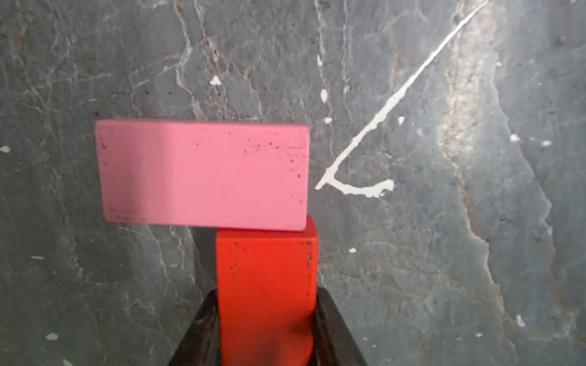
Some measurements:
Input: Which is nearer in depth, the dark floor at pixel (12, 56) or the point at (92, 347)? Reply in plain English.
Output: Looks like the dark floor at pixel (12, 56).
Input: Quick one: depth of the point at (449, 319)? I need it in centimeters. Reply in plain English.
Output: Roughly 10.5 centimeters from the viewpoint.
Input: What is the depth value of the red block at pixel (265, 262)? I need it in centimeters. Reply in plain English.
Output: Roughly 7.6 centimeters.
Input: I'd like the distance from the camera to the light pink block at pixel (203, 173). I need it in centimeters. Reply in plain English.
Output: Approximately 7.3 centimeters.
Input: Less than 5 centimeters between the lens and the point at (1, 213)?
Output: No
Input: Estimate how far the red block at pixel (265, 262) lies from the point at (34, 103) in the physical scene. I need it in centimeters. Reply in plain English.
Output: I get 9.1 centimeters.
